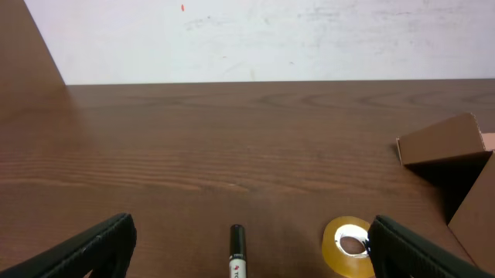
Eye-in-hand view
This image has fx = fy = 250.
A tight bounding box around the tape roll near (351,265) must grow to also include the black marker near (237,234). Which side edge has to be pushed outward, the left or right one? left
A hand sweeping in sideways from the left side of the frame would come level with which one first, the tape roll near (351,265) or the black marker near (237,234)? the black marker
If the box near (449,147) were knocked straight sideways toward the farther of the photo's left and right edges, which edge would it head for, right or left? left
